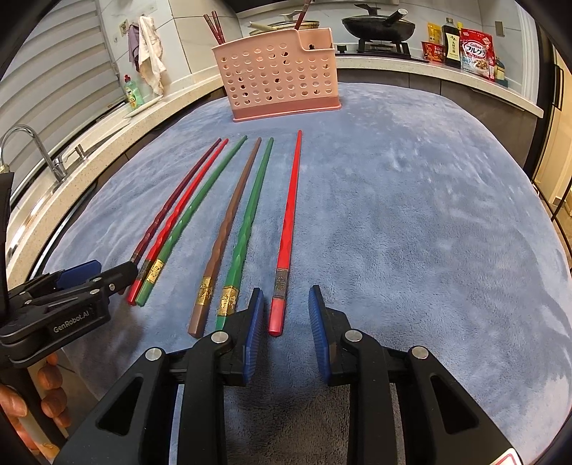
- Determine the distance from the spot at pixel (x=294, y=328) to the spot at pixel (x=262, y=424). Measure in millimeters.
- 56 millimeters.
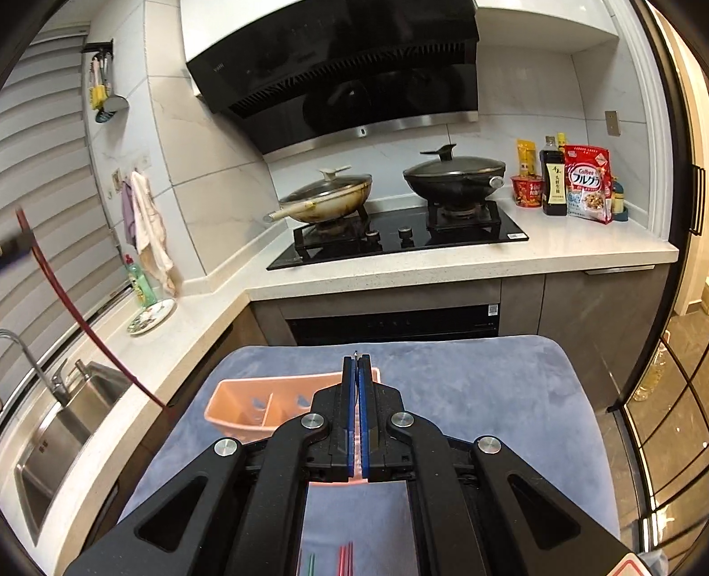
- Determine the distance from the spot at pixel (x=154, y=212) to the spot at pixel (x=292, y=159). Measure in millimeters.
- 644 millimeters.
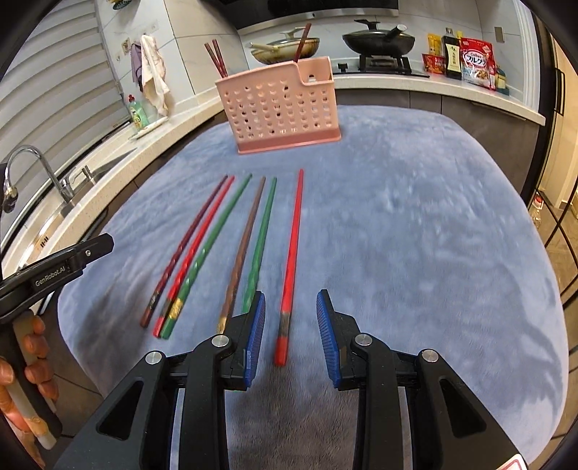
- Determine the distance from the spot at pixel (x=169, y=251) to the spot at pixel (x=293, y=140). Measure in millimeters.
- 258 millimeters.
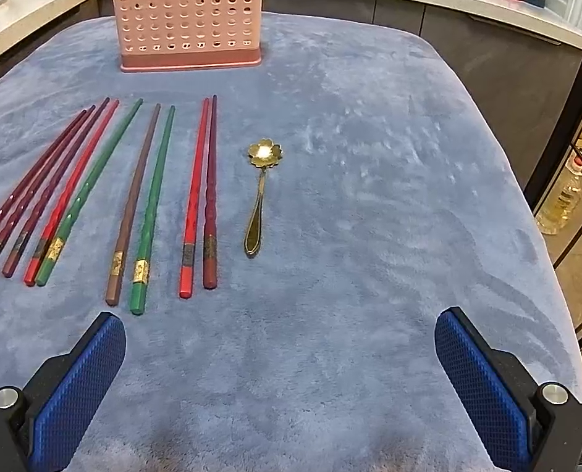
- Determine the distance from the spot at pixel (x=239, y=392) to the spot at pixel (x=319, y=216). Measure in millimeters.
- 144 millimeters.
